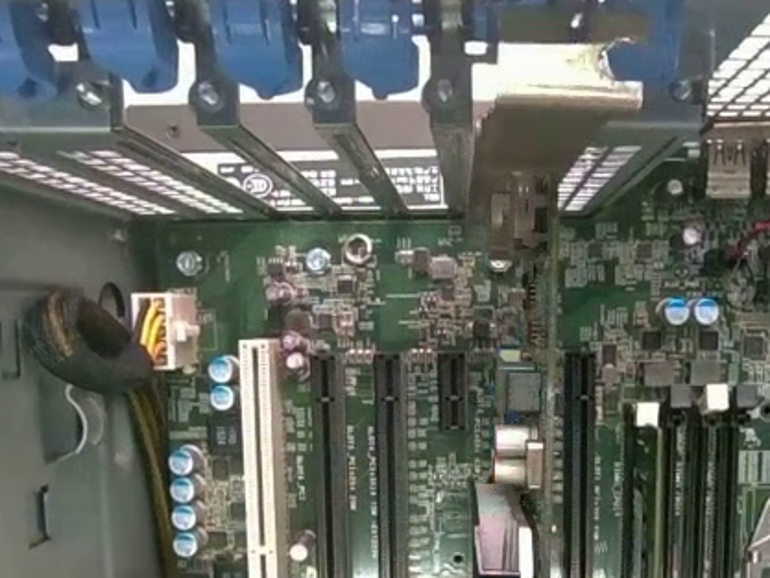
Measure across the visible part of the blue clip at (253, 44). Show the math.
True size ≈ 1.2 cm
Opposite edges: (219, 52), (296, 35)
Size in the image = √((296 - 219)² + (52 - 35)²) = 79 px
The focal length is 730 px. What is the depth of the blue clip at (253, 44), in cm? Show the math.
Distance = focal length × true size / size in the image = 730 × 1.2 / 79 = 11.1 cm
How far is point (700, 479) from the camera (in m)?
0.237
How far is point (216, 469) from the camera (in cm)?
24.0
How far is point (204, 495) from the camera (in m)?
0.240
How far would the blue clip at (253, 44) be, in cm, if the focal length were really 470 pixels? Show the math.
Distance = focal length × true size / size in the image = 470 × 1.2 / 79 = 7.1 cm
